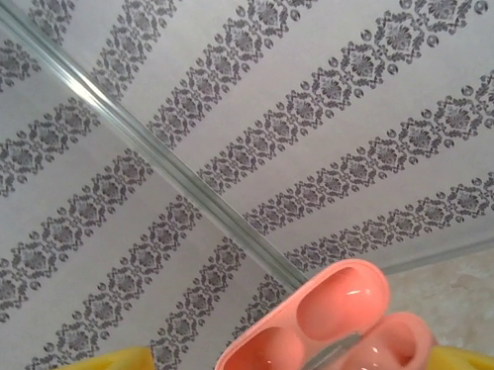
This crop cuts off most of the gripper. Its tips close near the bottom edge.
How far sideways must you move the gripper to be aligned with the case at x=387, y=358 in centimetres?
Relative to the jaws, the side-to-side position of the case at x=387, y=358 is 3 centimetres to the right.
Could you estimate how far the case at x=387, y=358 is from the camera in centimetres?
The camera is separated from the case at x=387, y=358 by 11 centimetres.
